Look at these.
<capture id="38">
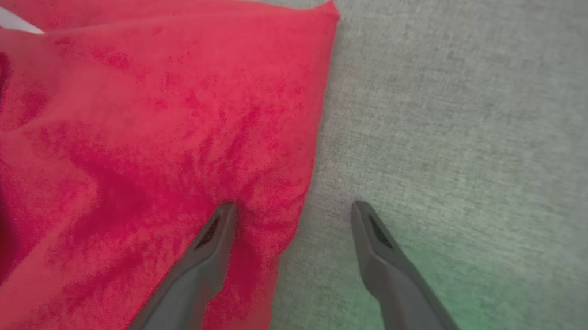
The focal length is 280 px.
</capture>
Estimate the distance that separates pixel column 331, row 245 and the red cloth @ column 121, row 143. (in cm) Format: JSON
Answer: {"estimate_cm": 9.2}
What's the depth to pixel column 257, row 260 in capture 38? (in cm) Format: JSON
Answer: {"estimate_cm": 10.5}
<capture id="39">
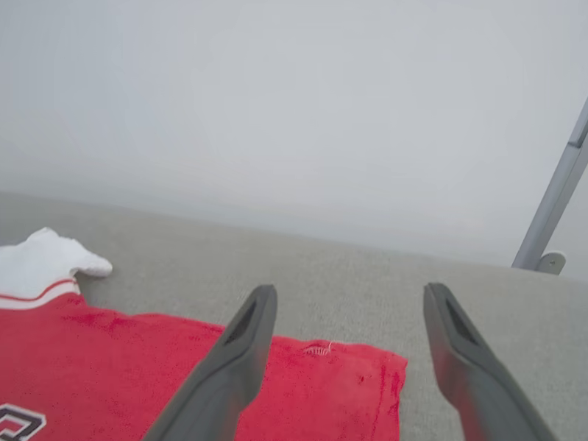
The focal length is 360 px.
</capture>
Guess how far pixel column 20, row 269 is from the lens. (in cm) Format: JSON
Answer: {"estimate_cm": 37.8}
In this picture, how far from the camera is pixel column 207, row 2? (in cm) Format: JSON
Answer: {"estimate_cm": 46.2}
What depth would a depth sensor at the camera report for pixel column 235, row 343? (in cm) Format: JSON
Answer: {"estimate_cm": 8.4}
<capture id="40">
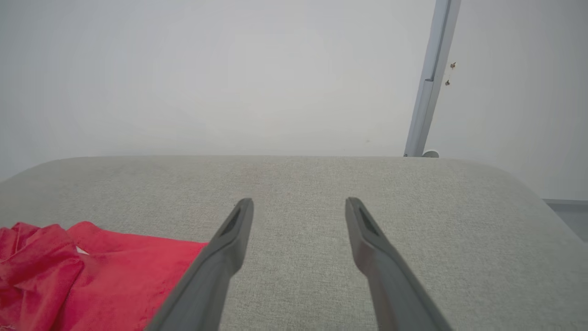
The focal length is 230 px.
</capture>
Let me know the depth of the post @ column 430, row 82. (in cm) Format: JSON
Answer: {"estimate_cm": 53.7}
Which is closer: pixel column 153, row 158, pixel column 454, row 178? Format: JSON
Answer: {"estimate": "pixel column 454, row 178"}
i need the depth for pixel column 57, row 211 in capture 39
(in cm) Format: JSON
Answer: {"estimate_cm": 48.3}
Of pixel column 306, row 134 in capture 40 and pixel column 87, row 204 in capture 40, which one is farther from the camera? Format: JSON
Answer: {"estimate": "pixel column 306, row 134 in capture 40"}
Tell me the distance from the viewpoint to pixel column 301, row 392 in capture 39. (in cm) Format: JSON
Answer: {"estimate_cm": 25.7}
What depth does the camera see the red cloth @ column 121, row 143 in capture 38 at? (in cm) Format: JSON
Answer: {"estimate_cm": 11.2}
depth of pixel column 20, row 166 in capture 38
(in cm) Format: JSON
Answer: {"estimate_cm": 11.5}
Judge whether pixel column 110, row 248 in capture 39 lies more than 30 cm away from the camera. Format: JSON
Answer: {"estimate": true}
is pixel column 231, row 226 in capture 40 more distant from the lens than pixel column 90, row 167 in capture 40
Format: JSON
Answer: {"estimate": false}
